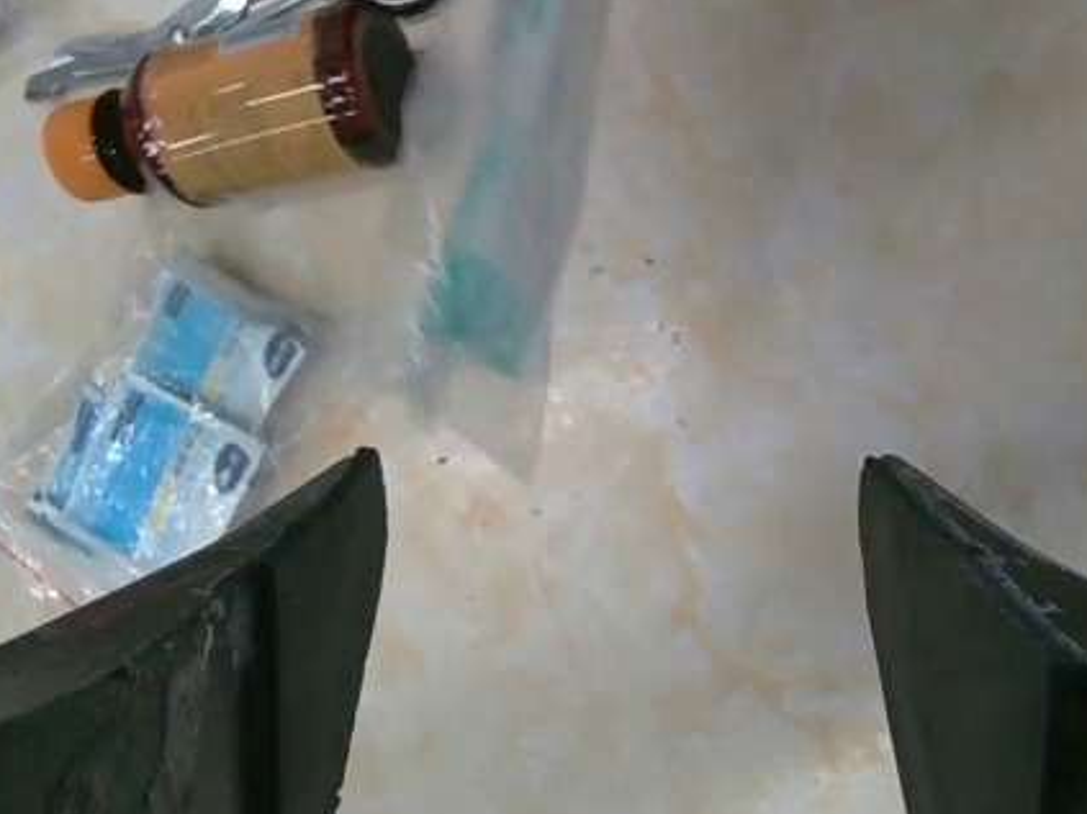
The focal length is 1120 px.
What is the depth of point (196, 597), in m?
0.094
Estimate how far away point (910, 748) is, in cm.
12.0
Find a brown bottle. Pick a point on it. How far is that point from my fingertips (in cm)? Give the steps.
Where the fingertips would meet: pixel (621, 482), depth ≈ 14.9 cm
Brown bottle: pixel (245, 114), depth ≈ 28.0 cm
Ahead = object depth - fingertip depth = 28.0 - 14.9 = 13.1 cm
Right of the fingertips ≈ -9.8 cm
Down from the fingertips ≈ -7.5 cm
Straight-line distance = √(ahead² + right² + down²) = √(13.1² + (-9.8)² + (-7.5)²) = 18.0 cm
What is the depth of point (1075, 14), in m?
0.277
